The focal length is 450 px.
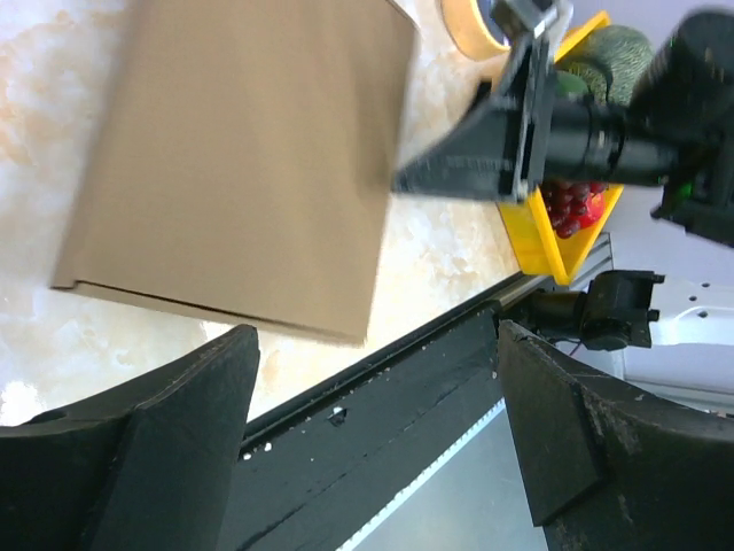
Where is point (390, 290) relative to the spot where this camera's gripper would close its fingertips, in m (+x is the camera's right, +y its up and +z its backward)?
(0.016, 0.005, -0.274)

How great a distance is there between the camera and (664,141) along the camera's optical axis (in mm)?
301

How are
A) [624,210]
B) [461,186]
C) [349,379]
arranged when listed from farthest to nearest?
1. [624,210]
2. [349,379]
3. [461,186]

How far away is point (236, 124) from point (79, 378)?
6.60 inches

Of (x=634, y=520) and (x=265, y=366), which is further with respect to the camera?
(x=265, y=366)

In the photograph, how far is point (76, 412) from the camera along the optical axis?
76 mm

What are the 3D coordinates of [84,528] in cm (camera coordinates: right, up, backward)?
(-4.3, -3.7, -6.6)

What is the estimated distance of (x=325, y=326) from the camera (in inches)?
11.30

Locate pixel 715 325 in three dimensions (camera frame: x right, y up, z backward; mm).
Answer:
(342, -49, -442)

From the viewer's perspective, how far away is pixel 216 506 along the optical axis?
0.11 metres

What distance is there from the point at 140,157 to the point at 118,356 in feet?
0.39

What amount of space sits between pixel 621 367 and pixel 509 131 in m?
0.74

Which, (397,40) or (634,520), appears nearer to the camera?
(634,520)

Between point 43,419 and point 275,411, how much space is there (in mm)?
275

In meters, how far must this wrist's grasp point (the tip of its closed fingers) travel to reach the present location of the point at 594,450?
0.08

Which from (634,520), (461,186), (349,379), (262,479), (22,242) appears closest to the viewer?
(634,520)

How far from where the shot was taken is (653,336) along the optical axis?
47.3 centimetres

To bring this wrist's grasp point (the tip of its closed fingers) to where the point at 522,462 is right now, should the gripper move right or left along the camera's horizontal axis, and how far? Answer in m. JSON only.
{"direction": "right", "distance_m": 0.040}

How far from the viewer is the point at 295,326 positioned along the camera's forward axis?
274 millimetres

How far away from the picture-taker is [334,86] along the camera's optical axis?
0.986ft

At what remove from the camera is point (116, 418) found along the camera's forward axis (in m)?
0.07

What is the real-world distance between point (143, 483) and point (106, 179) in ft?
0.60

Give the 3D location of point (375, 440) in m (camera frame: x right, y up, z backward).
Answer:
(0.003, -0.146, -0.399)

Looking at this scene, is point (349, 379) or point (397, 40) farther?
point (349, 379)

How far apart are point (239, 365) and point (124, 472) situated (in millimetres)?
57

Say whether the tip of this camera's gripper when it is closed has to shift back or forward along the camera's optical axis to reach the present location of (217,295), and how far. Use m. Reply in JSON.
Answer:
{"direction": "forward", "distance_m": 0.093}

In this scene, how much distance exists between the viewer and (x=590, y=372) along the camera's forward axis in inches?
3.90
